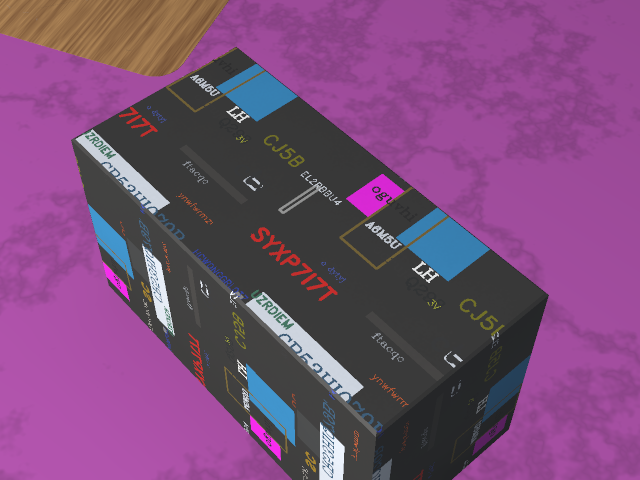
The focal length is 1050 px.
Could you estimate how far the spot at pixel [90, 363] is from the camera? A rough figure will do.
It's 333mm away.

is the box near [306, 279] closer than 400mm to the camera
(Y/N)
Y

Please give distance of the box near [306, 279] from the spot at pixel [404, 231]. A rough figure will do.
About 30mm.

